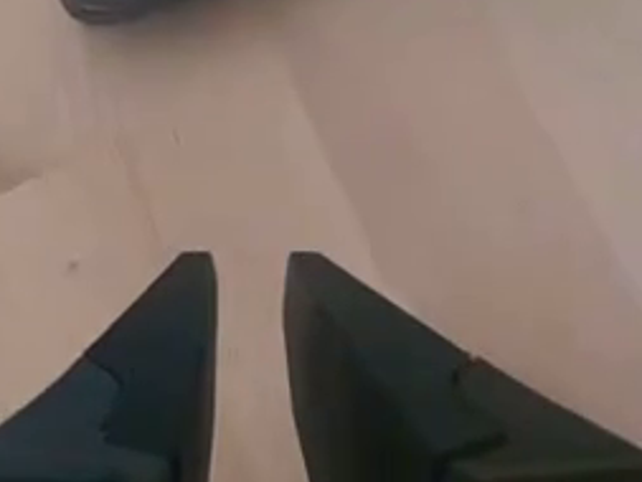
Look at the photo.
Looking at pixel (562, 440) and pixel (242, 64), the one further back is pixel (242, 64).
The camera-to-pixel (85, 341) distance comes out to 21 centimeters.
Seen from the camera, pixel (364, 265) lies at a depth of 20 centimeters.
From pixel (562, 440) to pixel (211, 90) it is 16 centimeters.
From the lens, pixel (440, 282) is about 20 centimeters away.
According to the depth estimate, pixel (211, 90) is 22 centimeters from the camera.
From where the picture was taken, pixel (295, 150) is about 21 centimeters away.
